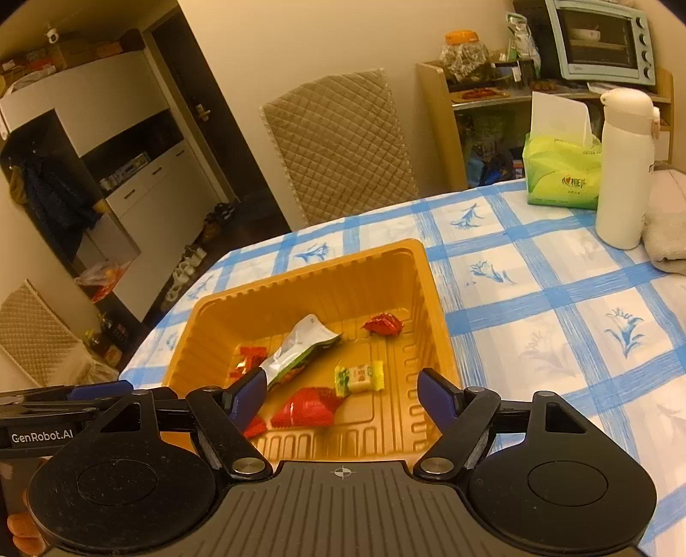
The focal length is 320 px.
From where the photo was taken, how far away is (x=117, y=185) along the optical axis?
6.251 ft

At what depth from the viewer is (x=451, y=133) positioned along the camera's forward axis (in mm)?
806

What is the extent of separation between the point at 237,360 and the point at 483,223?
362 mm

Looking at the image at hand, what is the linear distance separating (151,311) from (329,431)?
2211mm

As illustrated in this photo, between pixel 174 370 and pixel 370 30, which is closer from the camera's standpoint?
pixel 174 370

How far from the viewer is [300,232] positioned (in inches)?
21.49

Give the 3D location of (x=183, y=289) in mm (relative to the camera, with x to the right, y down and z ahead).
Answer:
(-1154, -50, 2124)

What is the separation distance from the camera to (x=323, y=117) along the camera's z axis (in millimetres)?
933

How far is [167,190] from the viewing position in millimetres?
2255

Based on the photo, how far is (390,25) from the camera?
0.820m

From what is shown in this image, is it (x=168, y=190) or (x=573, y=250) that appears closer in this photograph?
(x=573, y=250)

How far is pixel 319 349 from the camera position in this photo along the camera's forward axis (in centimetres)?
32.6

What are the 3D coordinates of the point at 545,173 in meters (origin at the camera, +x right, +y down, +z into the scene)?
(0.271, -0.165, 0.344)

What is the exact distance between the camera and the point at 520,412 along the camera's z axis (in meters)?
0.077

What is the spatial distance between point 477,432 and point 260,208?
293.2 cm

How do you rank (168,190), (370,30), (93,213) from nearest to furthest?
(370,30) → (93,213) → (168,190)

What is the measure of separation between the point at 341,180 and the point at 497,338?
3.009 feet

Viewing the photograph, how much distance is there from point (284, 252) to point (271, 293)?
0.576 feet

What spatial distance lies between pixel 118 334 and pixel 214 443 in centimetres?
234.3

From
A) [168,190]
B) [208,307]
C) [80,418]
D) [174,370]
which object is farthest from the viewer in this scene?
[168,190]

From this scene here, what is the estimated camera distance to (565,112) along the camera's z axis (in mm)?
291

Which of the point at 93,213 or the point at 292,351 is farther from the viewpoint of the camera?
the point at 93,213

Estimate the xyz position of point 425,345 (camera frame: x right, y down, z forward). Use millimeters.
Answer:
(68, 40, 256)
